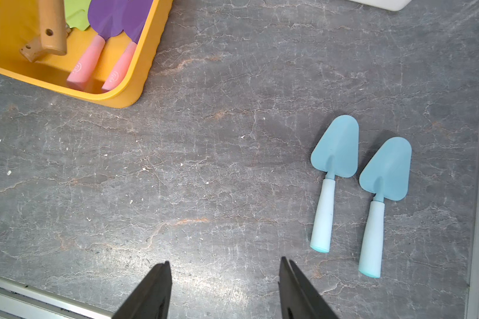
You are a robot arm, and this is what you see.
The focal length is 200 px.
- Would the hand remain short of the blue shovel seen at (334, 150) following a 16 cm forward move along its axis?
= Yes.
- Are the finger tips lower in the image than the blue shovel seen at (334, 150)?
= Yes.
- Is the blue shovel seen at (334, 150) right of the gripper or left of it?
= right
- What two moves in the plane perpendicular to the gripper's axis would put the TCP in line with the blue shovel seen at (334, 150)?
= 18.0 cm to the right; 3.0 cm down.
